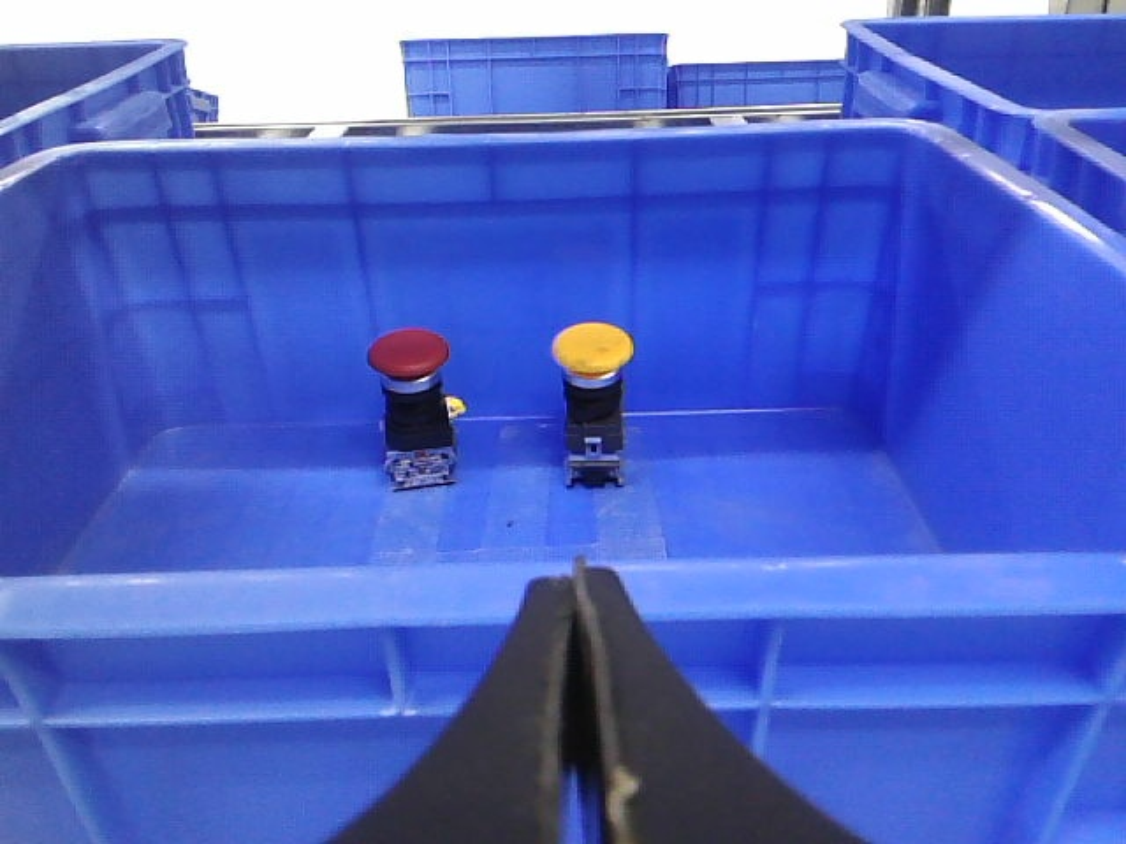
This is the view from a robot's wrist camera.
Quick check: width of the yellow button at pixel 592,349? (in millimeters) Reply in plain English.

To fit around the yellow button at pixel 592,349, the fingers should spread 37 mm.

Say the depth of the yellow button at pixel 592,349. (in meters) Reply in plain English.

The range from the camera to the yellow button at pixel 592,349 is 0.394 m.

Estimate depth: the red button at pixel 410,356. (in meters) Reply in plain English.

In camera coordinates, the red button at pixel 410,356 has a depth of 0.397 m.

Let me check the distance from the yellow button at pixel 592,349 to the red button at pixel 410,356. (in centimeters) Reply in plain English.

Measured in 3D, the distance from the yellow button at pixel 592,349 to the red button at pixel 410,356 is 8.4 cm.

